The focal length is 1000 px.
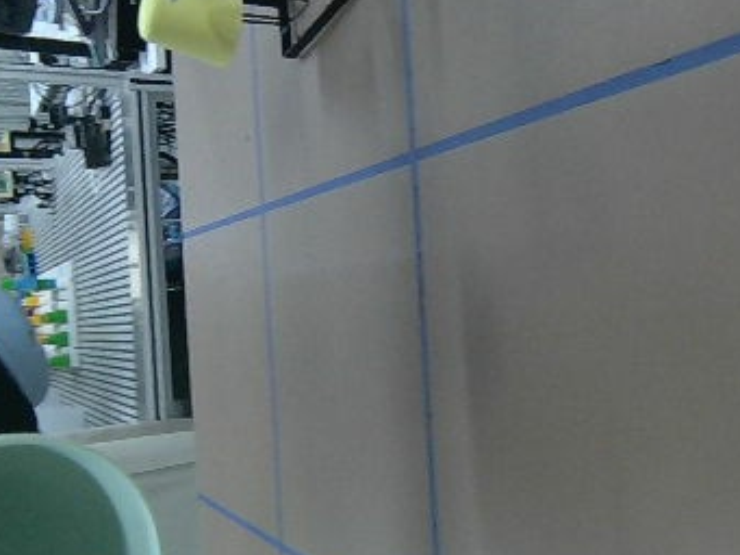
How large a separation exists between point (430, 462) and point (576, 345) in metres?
0.216

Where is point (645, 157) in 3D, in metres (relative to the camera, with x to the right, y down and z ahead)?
(0.154, -0.067, 0.560)

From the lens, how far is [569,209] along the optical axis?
2.056ft

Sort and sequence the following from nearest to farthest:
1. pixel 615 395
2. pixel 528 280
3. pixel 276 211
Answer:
pixel 615 395 < pixel 528 280 < pixel 276 211

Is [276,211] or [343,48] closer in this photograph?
[343,48]

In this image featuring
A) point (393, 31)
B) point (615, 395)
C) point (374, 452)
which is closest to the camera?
point (615, 395)

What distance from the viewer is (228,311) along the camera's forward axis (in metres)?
1.204

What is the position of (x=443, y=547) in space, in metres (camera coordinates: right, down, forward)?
(0.058, 0.214, 0.786)

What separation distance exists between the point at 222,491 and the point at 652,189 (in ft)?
2.739

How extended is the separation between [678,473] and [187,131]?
936 millimetres

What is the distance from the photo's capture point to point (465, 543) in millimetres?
755

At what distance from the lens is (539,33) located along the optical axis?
650 millimetres

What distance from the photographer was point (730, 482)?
519 millimetres

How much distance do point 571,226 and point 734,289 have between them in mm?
135

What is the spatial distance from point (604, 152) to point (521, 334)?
0.143 meters

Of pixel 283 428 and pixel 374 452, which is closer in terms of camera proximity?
pixel 374 452

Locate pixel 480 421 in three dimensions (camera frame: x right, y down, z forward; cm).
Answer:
(8.1, 10.6, 72.8)

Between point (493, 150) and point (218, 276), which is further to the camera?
point (218, 276)

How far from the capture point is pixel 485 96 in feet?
2.297

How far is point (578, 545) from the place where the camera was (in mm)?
627

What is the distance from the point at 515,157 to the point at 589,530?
0.247 meters

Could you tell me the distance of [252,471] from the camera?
1150mm

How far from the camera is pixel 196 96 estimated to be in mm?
1301
